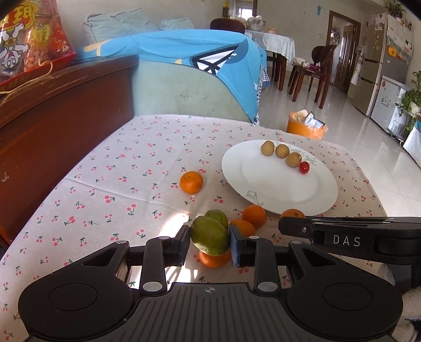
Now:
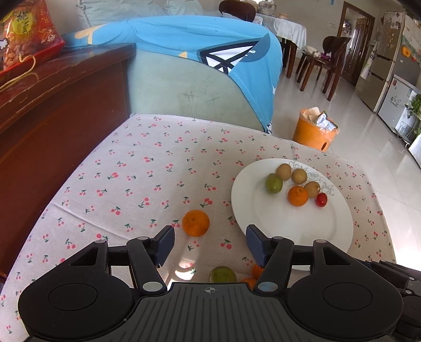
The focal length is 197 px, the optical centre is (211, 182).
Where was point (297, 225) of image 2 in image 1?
[282, 186]
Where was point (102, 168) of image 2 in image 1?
[111, 152]
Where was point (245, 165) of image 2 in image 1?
[234, 145]
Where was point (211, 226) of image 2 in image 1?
[205, 186]
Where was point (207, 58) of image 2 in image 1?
[198, 63]
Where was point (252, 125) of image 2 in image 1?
[240, 117]
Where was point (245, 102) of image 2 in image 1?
[232, 97]
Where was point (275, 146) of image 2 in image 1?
[261, 133]
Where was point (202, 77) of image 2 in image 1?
[194, 79]
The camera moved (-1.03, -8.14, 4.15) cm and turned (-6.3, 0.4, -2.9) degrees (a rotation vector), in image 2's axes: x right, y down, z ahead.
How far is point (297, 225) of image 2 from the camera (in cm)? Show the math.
Match in image 1: (282, 186)
Lens distortion: too large to triangulate
Depth ≈ 25.6 cm
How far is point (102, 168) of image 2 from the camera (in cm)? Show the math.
Match in image 1: (111, 152)
Lens distortion: too large to triangulate
Depth ≈ 28.9 cm
